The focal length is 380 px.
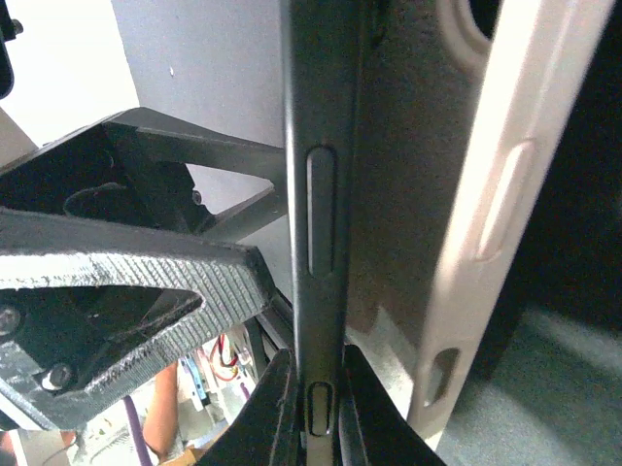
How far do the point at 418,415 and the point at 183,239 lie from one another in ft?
0.239

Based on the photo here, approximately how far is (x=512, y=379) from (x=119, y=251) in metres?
0.088

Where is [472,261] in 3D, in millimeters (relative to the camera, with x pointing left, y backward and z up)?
(-29, -67, -5)

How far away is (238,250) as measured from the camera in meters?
0.084

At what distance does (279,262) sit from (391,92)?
0.426 ft

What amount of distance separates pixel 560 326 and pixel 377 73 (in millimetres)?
62

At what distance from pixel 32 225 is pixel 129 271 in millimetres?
24

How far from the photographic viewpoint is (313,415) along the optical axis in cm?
8.1

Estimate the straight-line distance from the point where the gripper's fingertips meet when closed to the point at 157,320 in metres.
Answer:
0.043

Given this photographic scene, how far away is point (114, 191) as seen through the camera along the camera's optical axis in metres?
0.142

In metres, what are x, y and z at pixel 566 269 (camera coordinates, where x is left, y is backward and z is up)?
(-0.043, -0.062, -0.006)

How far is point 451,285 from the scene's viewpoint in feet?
0.234

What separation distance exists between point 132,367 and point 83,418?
0.079ft

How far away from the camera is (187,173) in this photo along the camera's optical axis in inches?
6.20

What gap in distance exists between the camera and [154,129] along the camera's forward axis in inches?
5.22

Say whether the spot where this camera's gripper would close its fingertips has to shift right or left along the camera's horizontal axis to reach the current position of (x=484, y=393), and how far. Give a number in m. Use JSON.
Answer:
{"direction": "right", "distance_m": 0.039}

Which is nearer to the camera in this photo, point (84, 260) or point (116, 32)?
point (84, 260)

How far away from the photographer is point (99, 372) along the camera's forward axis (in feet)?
0.332

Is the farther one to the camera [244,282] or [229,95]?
[229,95]

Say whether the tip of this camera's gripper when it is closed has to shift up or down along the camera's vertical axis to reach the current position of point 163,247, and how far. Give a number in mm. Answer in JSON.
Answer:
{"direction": "up", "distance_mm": 30}

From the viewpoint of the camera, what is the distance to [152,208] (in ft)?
0.500

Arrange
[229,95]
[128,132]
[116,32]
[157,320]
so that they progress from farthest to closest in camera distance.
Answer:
[116,32]
[229,95]
[128,132]
[157,320]

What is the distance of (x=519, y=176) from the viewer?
5.6 cm

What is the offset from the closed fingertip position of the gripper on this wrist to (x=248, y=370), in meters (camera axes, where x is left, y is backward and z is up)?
(0.051, -0.215, -0.078)

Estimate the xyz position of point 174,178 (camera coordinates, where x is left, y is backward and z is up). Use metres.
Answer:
(0.052, -0.150, 0.022)

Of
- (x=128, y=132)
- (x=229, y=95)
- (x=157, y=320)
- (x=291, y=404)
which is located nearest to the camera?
(x=291, y=404)

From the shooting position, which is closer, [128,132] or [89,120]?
[128,132]
